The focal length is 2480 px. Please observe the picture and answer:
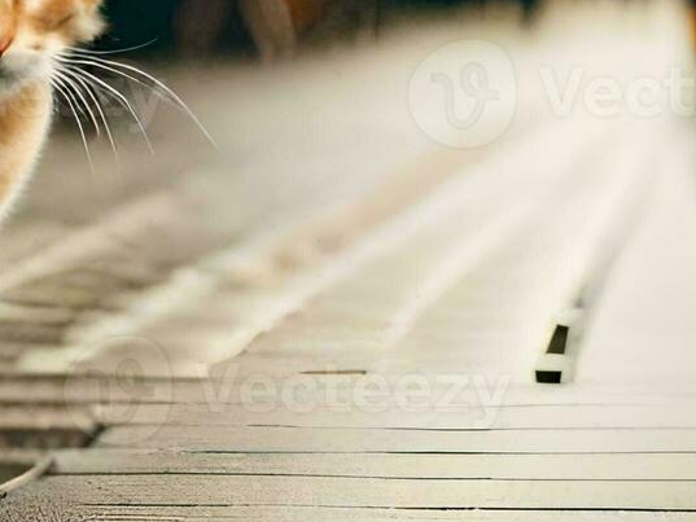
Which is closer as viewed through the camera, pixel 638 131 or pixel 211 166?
pixel 211 166

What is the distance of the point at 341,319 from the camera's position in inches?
278

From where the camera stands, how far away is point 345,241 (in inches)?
355

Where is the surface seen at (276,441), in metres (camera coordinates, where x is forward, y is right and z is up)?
(5.12, -0.15, -0.37)

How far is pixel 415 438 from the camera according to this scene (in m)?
5.10

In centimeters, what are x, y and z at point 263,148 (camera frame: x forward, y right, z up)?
(1241, -42, 56)

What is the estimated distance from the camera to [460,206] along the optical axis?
403 inches

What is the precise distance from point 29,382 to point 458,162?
259 inches

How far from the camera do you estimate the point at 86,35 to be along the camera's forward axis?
422cm

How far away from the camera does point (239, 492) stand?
179 inches

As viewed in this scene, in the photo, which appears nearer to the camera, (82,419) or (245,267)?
(82,419)

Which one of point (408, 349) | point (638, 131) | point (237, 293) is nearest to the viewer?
point (408, 349)

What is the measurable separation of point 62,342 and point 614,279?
2111 millimetres

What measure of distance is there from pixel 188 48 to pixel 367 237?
8.18 meters

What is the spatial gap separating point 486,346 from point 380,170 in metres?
5.39

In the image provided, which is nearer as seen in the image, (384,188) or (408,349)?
(408,349)

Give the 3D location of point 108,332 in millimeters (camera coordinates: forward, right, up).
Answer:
(6828, -661, -197)

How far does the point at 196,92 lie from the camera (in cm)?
1527

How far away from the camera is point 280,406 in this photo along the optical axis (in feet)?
18.4

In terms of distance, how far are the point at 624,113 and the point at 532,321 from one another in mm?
9413

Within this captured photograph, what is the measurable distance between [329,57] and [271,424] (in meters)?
14.5

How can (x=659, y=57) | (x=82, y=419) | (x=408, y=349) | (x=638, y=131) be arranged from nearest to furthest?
(x=82, y=419) → (x=408, y=349) → (x=638, y=131) → (x=659, y=57)

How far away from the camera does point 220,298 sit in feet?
24.8
